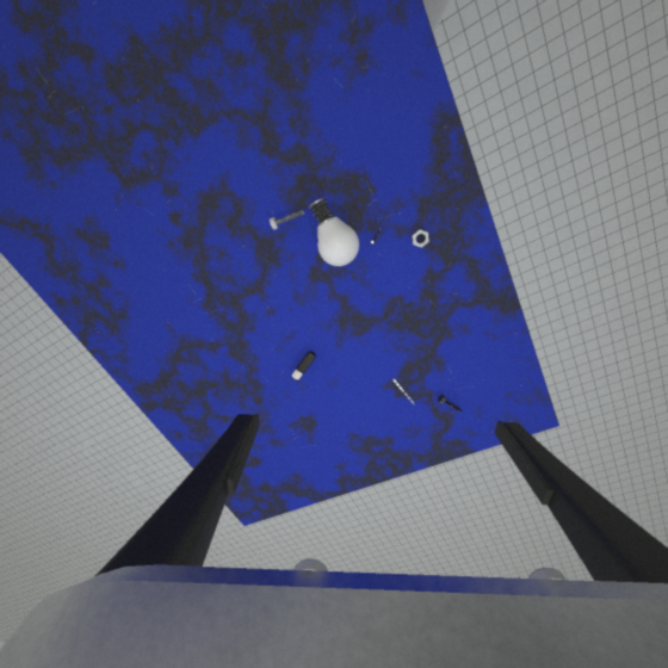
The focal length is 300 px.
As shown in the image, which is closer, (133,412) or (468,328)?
(468,328)

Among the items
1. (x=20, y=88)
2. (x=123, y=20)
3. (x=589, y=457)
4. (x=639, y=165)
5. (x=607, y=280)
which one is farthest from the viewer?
(x=589, y=457)

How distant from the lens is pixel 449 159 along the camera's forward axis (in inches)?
14.25

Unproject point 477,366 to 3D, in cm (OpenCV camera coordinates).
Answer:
(22.1, 5.0, 46.5)

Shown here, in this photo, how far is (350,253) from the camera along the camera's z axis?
0.368m

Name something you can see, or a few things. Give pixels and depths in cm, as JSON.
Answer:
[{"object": "plug", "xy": [304, 364], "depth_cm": 46.8}, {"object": "bulb", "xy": [334, 235], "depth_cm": 35.9}, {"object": "bolt", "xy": [285, 218], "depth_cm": 39.2}, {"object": "nut", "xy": [425, 240], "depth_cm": 39.0}]

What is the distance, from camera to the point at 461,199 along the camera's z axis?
1.240 feet

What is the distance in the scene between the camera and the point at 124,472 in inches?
71.54

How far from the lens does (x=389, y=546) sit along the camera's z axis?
1.908 metres

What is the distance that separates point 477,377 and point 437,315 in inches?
4.94

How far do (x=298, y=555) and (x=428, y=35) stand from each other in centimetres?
247.6

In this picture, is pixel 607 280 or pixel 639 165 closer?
pixel 639 165

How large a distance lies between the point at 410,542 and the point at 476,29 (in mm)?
2431

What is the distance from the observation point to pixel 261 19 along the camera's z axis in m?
0.325

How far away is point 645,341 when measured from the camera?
1.285 meters

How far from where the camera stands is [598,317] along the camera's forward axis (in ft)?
4.133

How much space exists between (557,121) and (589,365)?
3.267 feet

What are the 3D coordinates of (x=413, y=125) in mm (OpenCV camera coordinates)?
(92, -242, 352)
